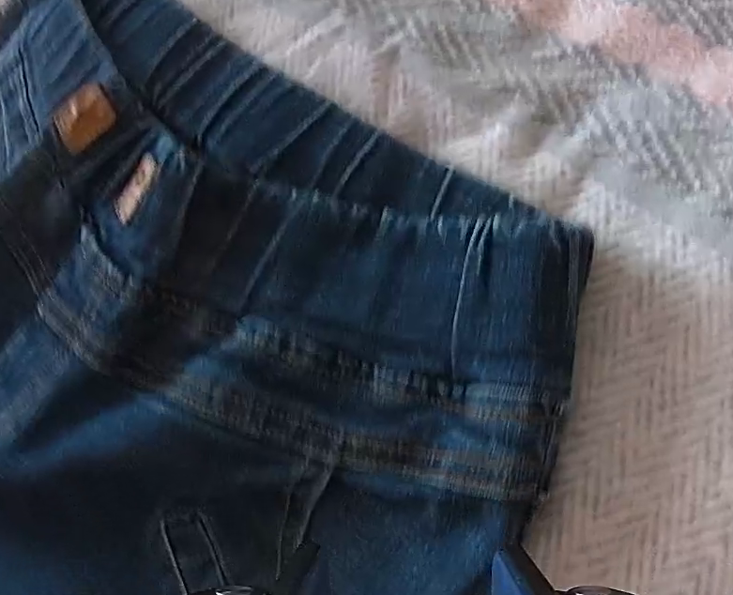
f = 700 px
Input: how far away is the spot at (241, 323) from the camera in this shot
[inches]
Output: ~9.5 in
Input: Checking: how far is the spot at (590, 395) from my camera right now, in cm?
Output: ~21.2 cm
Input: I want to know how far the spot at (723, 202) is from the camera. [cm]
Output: ~21.2 cm
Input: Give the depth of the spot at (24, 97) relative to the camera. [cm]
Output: ~33.0 cm
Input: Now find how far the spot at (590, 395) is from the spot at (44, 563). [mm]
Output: ~228 mm
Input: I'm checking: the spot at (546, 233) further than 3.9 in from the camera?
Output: yes
